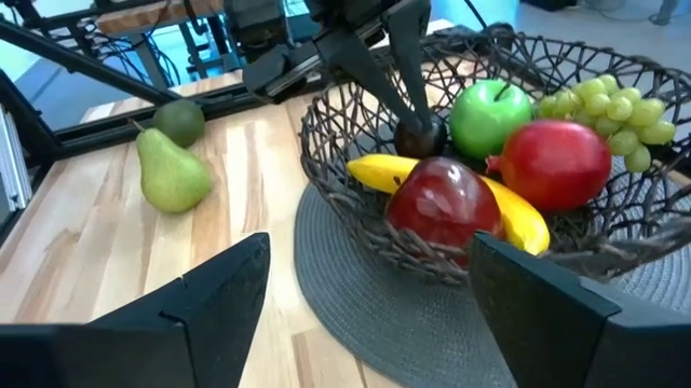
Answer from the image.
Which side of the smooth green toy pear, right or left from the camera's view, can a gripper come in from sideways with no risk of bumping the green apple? left
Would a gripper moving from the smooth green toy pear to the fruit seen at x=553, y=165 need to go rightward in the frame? yes
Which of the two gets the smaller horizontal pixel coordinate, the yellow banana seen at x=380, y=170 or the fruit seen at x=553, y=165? the yellow banana
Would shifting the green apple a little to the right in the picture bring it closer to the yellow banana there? no
